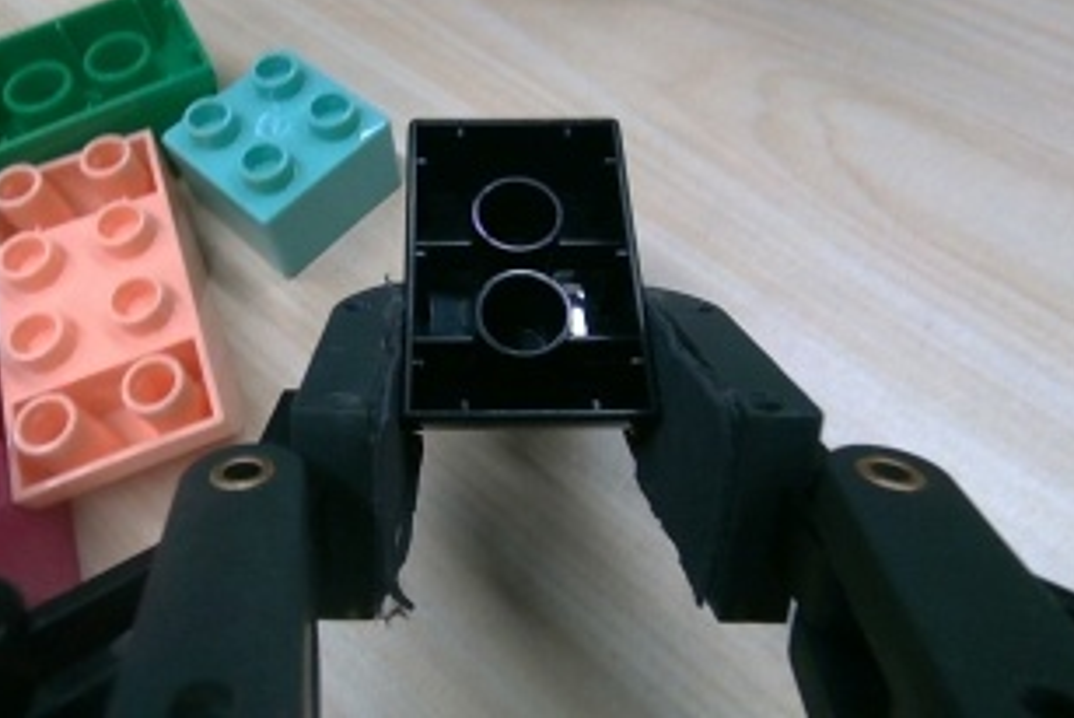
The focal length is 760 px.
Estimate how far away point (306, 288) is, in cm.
14.7
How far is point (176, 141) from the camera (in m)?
0.14
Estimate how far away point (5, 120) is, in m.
0.15
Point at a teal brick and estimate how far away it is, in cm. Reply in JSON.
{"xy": [281, 148], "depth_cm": 13.5}
